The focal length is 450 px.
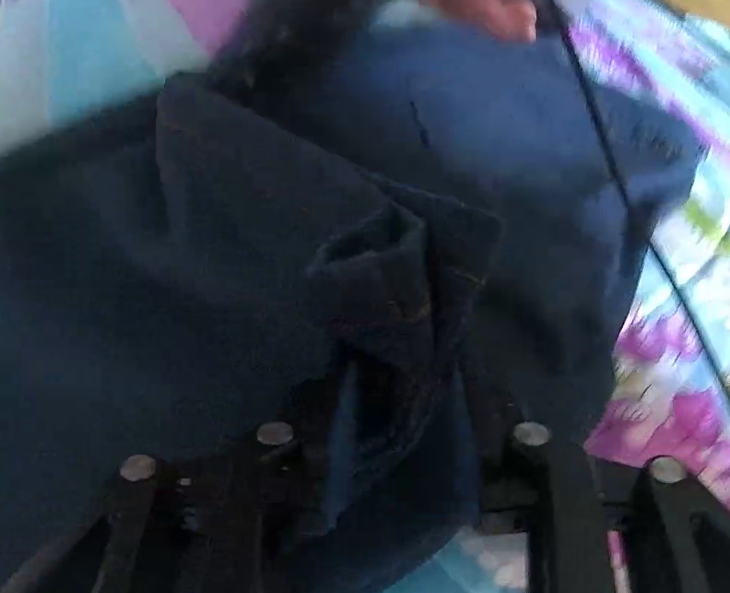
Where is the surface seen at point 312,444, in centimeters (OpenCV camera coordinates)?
(-1.0, 2.7, 8.0)

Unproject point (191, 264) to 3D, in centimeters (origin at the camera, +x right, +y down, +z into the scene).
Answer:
(-6.1, -1.0, 15.3)

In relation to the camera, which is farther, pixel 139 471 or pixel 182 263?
pixel 182 263

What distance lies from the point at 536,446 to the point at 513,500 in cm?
1.1

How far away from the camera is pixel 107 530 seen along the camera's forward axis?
6.0cm

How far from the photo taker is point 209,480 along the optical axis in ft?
0.23

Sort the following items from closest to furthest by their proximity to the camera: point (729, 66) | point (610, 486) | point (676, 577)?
point (676, 577), point (610, 486), point (729, 66)

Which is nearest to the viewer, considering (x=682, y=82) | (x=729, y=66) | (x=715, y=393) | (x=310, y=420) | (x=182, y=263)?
(x=310, y=420)

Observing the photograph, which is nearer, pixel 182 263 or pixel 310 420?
pixel 310 420

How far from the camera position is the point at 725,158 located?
0.35 metres

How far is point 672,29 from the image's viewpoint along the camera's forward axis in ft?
2.03

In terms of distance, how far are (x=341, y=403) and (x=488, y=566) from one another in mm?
100

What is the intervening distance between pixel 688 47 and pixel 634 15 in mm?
118

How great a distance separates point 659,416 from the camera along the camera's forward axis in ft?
0.59

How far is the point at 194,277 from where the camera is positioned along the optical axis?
0.15 m

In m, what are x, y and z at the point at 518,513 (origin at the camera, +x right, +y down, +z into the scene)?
(0.025, 0.038, 0.068)

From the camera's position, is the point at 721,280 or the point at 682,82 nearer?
the point at 721,280

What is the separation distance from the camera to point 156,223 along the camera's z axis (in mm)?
161

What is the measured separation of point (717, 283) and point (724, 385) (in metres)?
0.08

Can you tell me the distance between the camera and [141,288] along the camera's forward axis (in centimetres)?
14.9

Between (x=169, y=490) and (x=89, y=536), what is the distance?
1.8 cm

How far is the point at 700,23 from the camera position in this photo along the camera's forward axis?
72.7cm
